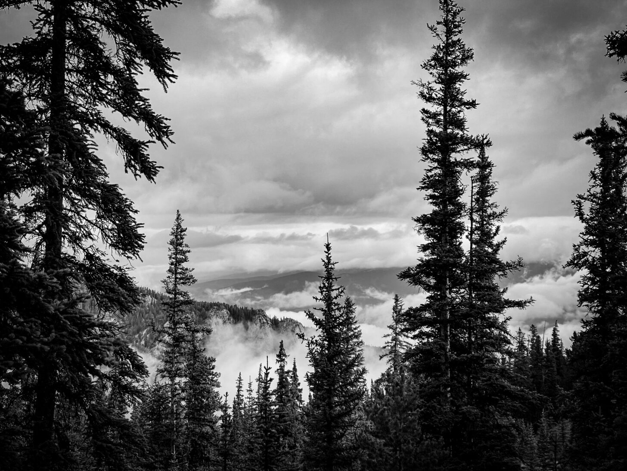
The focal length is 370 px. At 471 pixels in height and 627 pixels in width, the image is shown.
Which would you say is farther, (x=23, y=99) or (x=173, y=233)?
(x=173, y=233)

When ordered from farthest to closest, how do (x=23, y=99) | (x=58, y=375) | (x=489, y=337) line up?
1. (x=489, y=337)
2. (x=58, y=375)
3. (x=23, y=99)

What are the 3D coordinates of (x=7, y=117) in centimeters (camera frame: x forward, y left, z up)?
(547, 459, 177)

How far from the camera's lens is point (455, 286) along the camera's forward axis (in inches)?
632

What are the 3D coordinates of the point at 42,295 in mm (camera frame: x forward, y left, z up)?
(5645, 4190, -922)

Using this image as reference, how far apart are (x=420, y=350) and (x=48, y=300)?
45.5 feet

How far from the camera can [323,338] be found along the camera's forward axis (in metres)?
19.4

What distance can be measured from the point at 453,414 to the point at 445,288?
5.07m

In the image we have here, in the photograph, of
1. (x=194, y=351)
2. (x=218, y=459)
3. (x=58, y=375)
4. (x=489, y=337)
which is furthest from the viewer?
(x=218, y=459)

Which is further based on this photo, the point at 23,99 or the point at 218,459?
the point at 218,459

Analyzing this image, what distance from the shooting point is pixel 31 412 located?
303 inches

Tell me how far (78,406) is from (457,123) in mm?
16561

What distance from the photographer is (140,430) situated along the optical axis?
757cm

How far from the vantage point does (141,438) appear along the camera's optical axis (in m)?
6.96

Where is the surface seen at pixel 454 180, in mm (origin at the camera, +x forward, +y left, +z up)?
(16328, -6306, 2436)

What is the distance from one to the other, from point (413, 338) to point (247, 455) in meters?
16.6

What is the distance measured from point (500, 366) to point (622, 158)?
11872 mm

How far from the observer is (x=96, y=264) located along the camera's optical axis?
25.0ft

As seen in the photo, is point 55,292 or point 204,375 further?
point 204,375

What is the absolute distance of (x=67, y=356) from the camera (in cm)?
509

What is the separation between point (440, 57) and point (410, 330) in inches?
487

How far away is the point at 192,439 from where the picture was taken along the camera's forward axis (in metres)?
26.5

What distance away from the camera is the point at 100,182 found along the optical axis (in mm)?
7312
